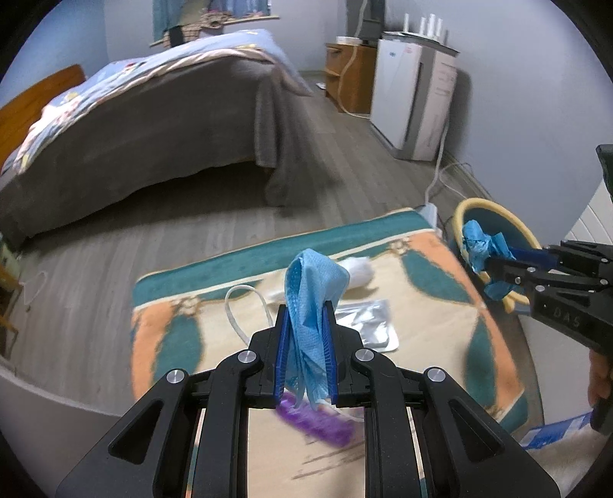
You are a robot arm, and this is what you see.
Input: In this photo, does point x=273, y=446 lie less than 100 mm from the point the shot was taken from?
Output: No.
Input: By what amount is point x=327, y=72 deeper than point x=129, y=253, in millimeters? Just the number.
Output: 716
Input: Need depth of point x=398, y=231 from the camera. Report lengths in millimeters. Just the number.
Output: 363
Input: What's the z-distance of point x=495, y=313 from the camera, in millimeters? Just the number.
Output: 285
Input: dist point x=495, y=313 to point x=398, y=231, in millimeters? Just the number.
Output: 223
Input: Is it the case that point x=136, y=377 is closer to the camera than point x=481, y=173?
Output: Yes.
